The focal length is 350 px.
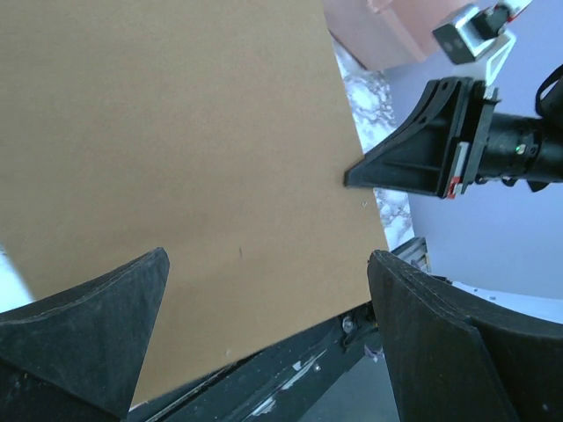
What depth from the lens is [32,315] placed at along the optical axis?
0.079m

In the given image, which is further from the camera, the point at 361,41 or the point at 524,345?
the point at 361,41

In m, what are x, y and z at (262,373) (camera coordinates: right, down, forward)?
(-0.028, 0.208, 0.452)

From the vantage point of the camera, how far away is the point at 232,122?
0.267 metres

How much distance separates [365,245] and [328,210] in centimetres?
5.5

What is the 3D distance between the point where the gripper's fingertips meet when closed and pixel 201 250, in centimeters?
12.2

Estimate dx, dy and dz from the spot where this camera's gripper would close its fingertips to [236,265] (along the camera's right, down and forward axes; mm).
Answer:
(-31, 20, 123)

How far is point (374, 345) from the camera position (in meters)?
0.651

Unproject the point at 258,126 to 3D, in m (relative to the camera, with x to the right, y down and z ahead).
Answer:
(-0.021, -0.071, 0.276)

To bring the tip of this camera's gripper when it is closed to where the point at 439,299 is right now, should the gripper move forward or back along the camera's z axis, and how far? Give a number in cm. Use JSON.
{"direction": "back", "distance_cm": 6.0}

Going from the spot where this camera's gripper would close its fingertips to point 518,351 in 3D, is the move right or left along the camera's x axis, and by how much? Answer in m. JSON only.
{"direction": "right", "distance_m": 0.045}

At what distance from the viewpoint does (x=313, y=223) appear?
0.305m

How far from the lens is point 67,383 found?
79 mm

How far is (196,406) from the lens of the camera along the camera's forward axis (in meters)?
0.378

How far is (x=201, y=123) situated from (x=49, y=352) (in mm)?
208

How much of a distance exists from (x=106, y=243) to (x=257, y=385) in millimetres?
308

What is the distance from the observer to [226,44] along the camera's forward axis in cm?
26.2

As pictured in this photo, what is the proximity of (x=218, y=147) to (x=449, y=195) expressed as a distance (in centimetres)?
19.7

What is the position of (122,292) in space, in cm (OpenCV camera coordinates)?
(-5.0, 2.4, 10.5)

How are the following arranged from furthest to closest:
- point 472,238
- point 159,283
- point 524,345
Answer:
1. point 472,238
2. point 159,283
3. point 524,345

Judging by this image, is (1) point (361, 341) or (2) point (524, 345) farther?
(1) point (361, 341)

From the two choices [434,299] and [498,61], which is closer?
[434,299]

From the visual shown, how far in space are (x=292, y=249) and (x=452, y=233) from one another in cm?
65.6

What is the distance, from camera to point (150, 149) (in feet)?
0.784

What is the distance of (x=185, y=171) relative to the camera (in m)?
0.251

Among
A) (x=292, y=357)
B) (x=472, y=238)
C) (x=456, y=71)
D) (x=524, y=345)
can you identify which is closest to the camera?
(x=524, y=345)

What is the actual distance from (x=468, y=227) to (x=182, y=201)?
29.11 inches
